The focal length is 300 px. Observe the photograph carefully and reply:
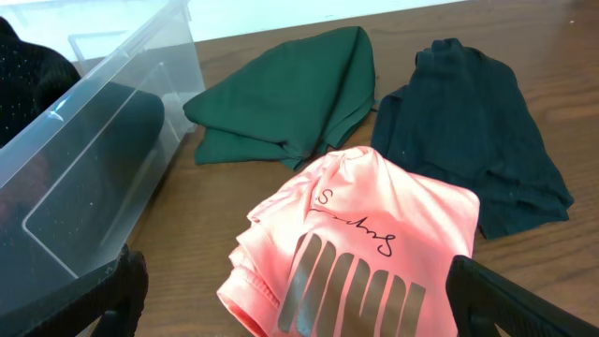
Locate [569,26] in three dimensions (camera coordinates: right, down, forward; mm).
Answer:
(401, -207, 443)

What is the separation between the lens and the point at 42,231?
18.5 centimetres

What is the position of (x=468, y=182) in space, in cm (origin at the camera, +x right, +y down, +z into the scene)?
(13.9, 1.2, 24.4)

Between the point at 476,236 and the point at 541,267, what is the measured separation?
43 mm

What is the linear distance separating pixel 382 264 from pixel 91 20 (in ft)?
2.08

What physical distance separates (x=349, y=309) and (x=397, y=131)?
0.17 m

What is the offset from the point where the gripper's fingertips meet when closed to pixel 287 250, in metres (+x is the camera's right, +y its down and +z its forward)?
(-0.005, 0.018, 0.097)

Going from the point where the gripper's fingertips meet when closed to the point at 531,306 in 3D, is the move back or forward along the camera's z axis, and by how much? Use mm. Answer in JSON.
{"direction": "back", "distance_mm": 31}

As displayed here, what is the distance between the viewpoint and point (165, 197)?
307 mm

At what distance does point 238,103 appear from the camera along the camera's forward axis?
32.1 centimetres

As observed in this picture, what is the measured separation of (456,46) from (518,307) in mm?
295

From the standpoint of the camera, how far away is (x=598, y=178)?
258mm

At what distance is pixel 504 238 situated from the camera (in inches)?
9.11

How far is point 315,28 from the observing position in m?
0.55

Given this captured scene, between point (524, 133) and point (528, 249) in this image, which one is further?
point (524, 133)

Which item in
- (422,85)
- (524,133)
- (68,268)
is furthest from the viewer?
(422,85)

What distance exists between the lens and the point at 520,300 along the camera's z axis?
66 millimetres

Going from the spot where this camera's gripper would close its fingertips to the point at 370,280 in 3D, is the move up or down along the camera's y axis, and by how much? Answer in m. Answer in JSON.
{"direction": "down", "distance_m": 0.030}

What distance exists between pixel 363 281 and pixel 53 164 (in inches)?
8.00

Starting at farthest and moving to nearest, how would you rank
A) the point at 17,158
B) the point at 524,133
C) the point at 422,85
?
the point at 422,85
the point at 524,133
the point at 17,158

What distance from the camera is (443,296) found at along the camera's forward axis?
174 millimetres

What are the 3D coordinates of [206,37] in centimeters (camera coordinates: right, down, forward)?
(-17.1, -24.5, 57.3)

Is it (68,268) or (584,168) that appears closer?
(68,268)

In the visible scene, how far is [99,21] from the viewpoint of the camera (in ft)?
1.76

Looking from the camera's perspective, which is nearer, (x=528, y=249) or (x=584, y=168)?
(x=528, y=249)

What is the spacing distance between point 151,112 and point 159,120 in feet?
0.06

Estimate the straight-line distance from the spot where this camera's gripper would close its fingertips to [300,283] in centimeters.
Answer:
8.2
